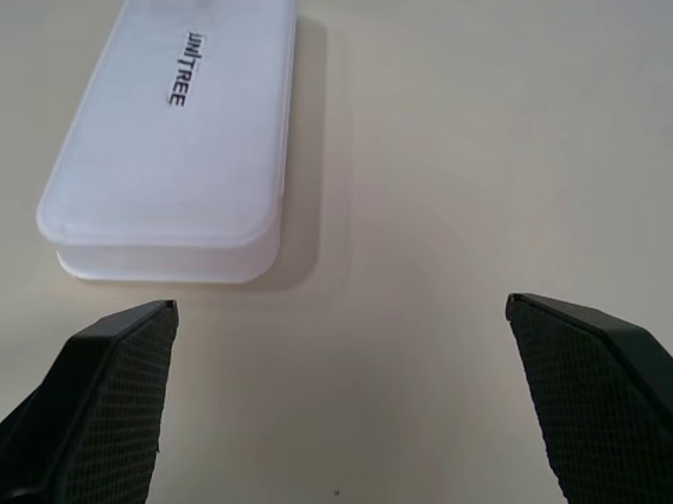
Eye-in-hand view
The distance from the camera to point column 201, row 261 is 17 cm.
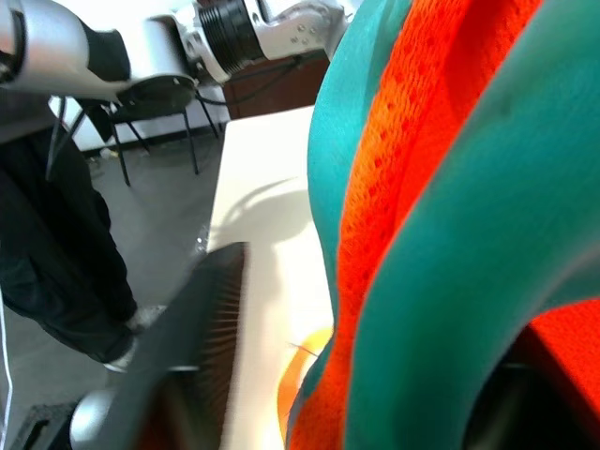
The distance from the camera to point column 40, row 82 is 26 cm.
